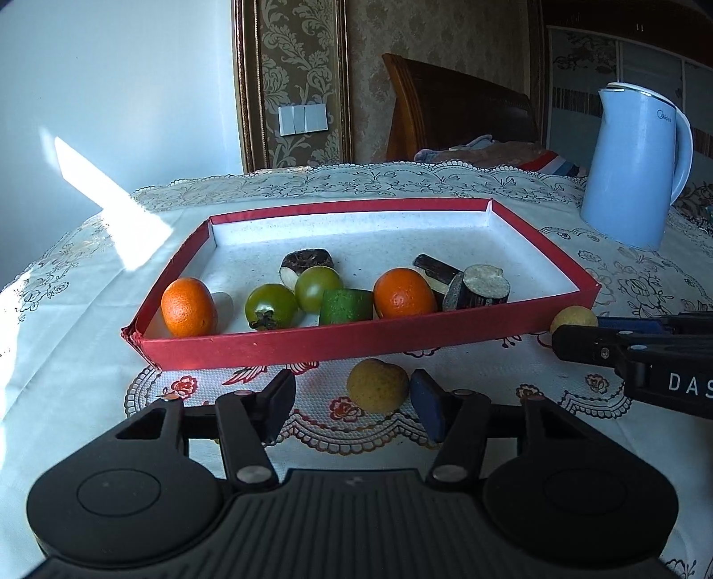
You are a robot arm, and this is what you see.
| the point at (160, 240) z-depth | 37.1 cm |
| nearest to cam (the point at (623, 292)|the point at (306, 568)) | the point at (306, 568) |
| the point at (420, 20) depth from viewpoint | 109.0 cm |
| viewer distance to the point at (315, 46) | 80.8 cm |
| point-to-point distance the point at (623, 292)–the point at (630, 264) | 9.0 cm |
